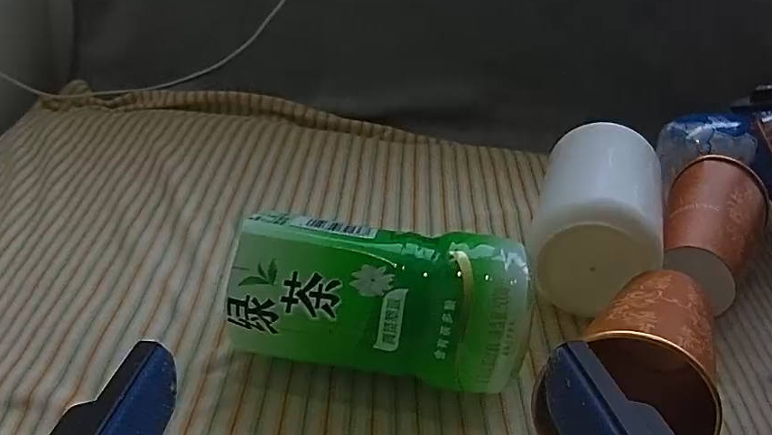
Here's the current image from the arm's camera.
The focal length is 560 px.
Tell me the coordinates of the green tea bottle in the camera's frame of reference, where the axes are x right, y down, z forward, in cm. (-1.6, 3.5, 20.7)
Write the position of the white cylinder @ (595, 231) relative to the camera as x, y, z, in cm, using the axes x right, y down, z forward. (10.8, 1.5, 24.2)
